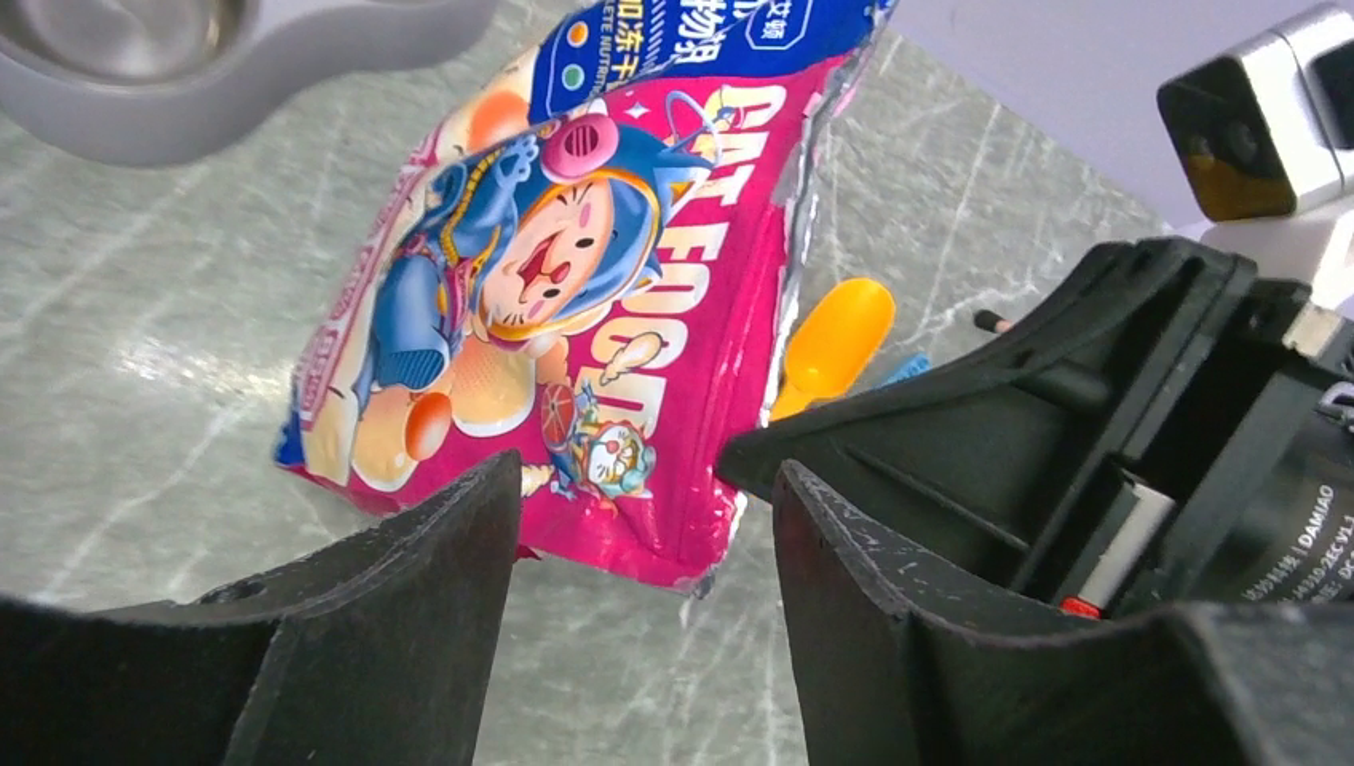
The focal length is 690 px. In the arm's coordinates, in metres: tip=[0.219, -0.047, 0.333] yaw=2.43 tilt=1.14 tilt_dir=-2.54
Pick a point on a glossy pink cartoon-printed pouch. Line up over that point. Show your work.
Glossy pink cartoon-printed pouch: at (551, 327)
Where the gripper would land: (540, 482)
Offset right in the image ≈ 0.007 m
Offset up in the image ≈ 0.055 m
Image right, in the arm's axes = (cos(yaw), sin(yaw)) = (cos(2.43), sin(2.43)) = (-0.757, 0.653)
Image up, in the arm's axes = (-sin(yaw), cos(yaw)) = (-0.653, -0.757)
Move = offset right × image right + offset up × image up = 0.007 × (-0.757, 0.653) + 0.055 × (-0.653, -0.757) = (-0.041, -0.037) m
Goal = tip + move = (0.219, -0.047) + (-0.041, -0.037) = (0.178, -0.084) m
Distance to move = √((-0.041)² + (-0.037)²) = 0.055 m
Lined up before moving (within 0.02 m)? 0.055 ≥ 0.02, so no
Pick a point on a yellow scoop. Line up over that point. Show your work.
Yellow scoop: at (843, 331)
Where the gripper would land: (540, 482)
Offset right in the image ≈ 0.303 m
Offset up in the image ≈ 0.137 m
Image right, in the arm's axes = (cos(yaw), sin(yaw)) = (cos(2.43), sin(2.43)) = (-0.757, 0.653)
Image up, in the arm's axes = (-sin(yaw), cos(yaw)) = (-0.653, -0.757)
Move = offset right × image right + offset up × image up = 0.303 × (-0.757, 0.653) + 0.137 × (-0.653, -0.757) = (-0.319, 0.094) m
Goal = tip + move = (0.219, -0.047) + (-0.319, 0.094) = (-0.100, 0.047) m
Distance to move = √((-0.319)² + 0.094²) = 0.333 m
Lined up before moving (within 0.02 m)? 0.333 ≥ 0.02, so no
